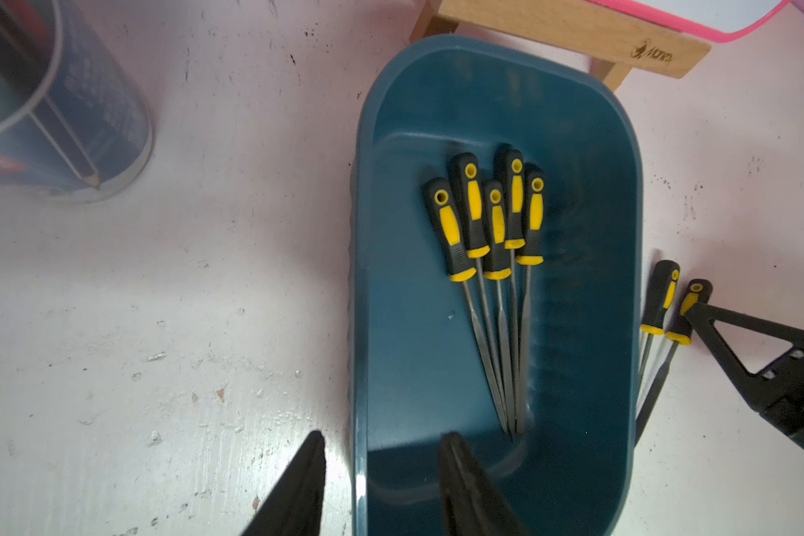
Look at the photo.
The forward distance from the fingertips along the gripper's pointing direction to the shallow teal plastic storage box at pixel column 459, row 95 is thirteen centimetres.
Pointing the fingers straight at the wooden stand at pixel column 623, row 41 calls for a shift of fourteen centimetres right and twelve centimetres up.
Relative to the end effector, the shallow teal plastic storage box falls on the right.
For the fingertips to be even with the wooden stand, the arm must advance sixteen centimetres.
The gripper's vertical error to the shallow teal plastic storage box, expressed in its own frame, is nine centimetres up.
